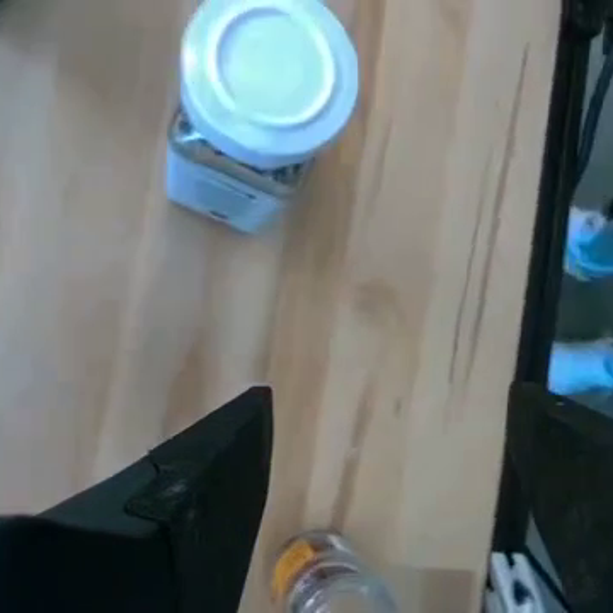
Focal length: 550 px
The white-capped jar at [268, 60] lies roughly 3.6 inches from the fingertips.
